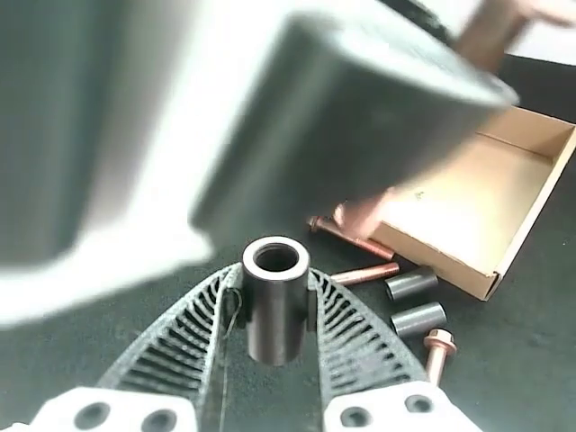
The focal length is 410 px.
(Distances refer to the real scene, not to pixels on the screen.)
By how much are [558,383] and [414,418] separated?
0.251 m

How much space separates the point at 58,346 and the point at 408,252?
0.303 meters

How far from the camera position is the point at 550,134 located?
360mm

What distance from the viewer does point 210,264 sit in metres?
0.372

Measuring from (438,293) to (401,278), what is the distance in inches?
1.23

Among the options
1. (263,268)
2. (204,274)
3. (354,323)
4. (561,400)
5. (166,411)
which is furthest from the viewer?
(204,274)

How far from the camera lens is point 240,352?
316mm

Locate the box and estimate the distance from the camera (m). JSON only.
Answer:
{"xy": [487, 217], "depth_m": 0.339}

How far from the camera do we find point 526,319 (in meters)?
0.288

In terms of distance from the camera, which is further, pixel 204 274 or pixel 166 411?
pixel 204 274

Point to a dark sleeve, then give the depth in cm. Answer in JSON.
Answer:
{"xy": [274, 301], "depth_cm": 11.9}

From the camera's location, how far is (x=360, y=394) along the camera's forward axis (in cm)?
8.0

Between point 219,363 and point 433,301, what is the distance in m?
0.238

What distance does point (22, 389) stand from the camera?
0.333 meters

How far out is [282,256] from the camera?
5.11 inches

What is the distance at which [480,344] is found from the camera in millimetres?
285

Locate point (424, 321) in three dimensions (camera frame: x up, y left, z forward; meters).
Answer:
(-0.079, -0.099, 0.290)

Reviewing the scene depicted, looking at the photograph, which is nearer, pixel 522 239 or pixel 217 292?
pixel 217 292

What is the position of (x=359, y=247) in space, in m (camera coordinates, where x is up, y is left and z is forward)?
(-0.032, -0.064, 0.351)
